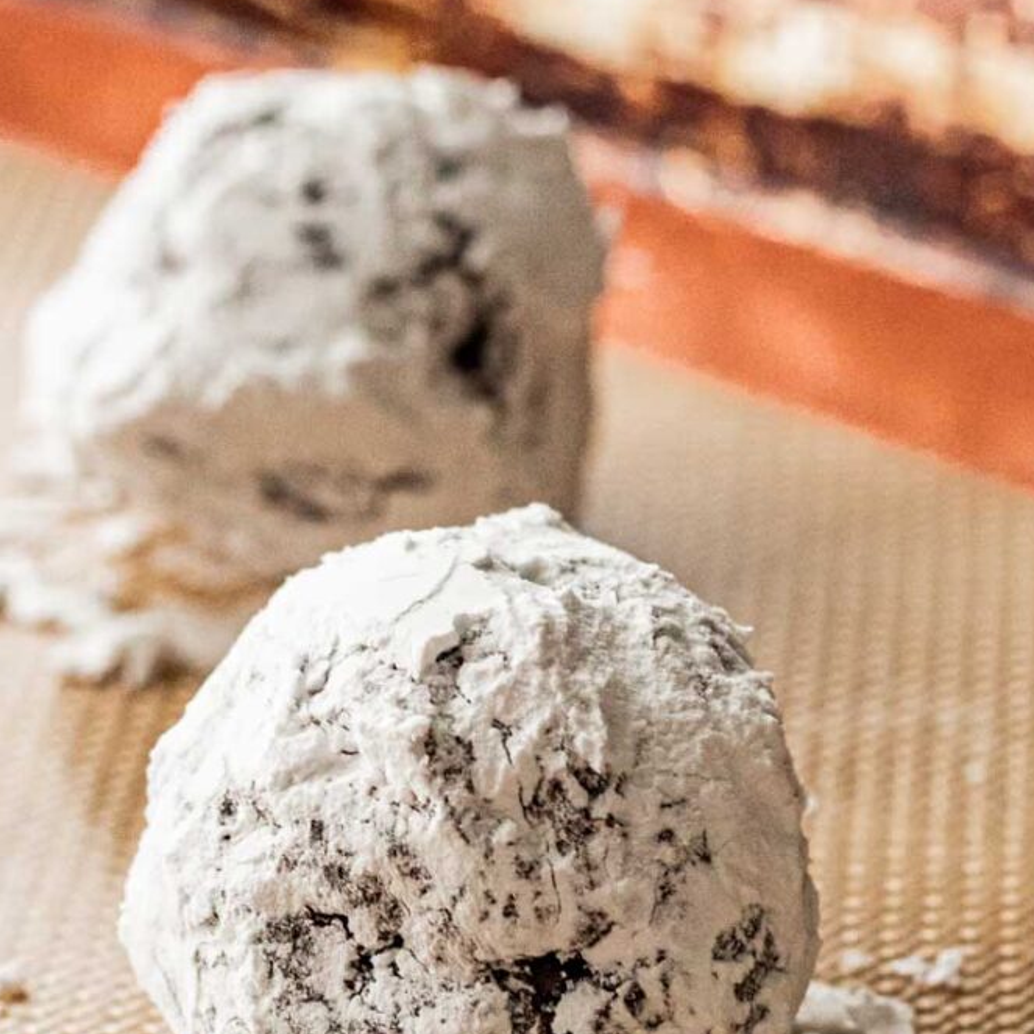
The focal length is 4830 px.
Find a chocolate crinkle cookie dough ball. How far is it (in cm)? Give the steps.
Location: (479, 853)
Edges: (130, 895), (797, 817)
Apparent size = √((797 − 130)² + (895 − 817)²) = 672 px
True size ≈ 3.4 cm
Distance from the camera = focal length × true size ÷ apparent size = 4830 × 3.4 ÷ 672 = 24.4 cm
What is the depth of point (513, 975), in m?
0.241
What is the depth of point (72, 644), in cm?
29.9
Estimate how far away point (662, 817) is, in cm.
24.1
